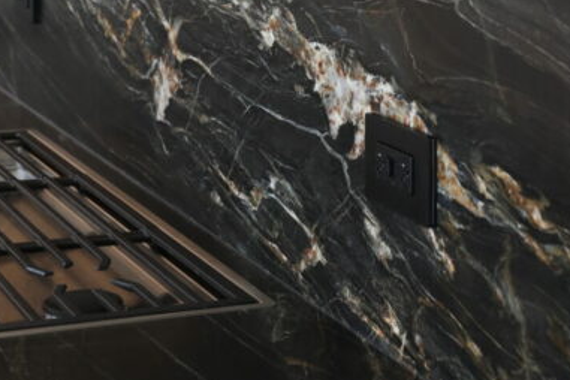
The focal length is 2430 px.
How far away from the viewer does the black outlet cover located at column 401, row 168 sit? Measure in meters. Digits only.
Answer:
2.53
At what distance from the camera does the point at column 296, row 262 appear? Measure in meters. Digits only.
Answer:
2.74
How distant is the black outlet cover located at column 401, row 168 from the point at column 296, row 262? Measure in meters. Digits only.
Answer:
0.27
depth of the point at column 416, row 12
Measure in meters. Digits only.
Answer:
2.51
The point at column 332, row 36 — depth? Measure in meters. Digits only.
Answer:
2.66
What depth would a depth sensor at the camera report for the point at column 454, row 229? Measure in meters. Digits only.
Answer:
2.46
Kindly provide the distance between the point at column 332, row 36 and the point at column 416, row 12. Measure in meters. Digits only.
Answer:
0.17
